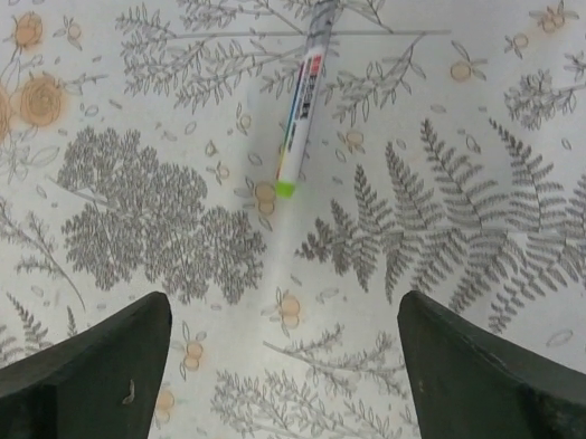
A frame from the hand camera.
Input: From the tips of the fingers, how far forward along the approach axis is the bright green cap near (283, 187) in inches? No need to be exact. Answer in a sentence.
Output: To be level with the bright green cap near (283, 187), the gripper must still advance 4 inches.
Input: If the jaws kept going straight ahead, would they pass within 0.8 inches of the bright green cap near (283, 187)? Write 1 for yes and 0 for no.
Output: 0
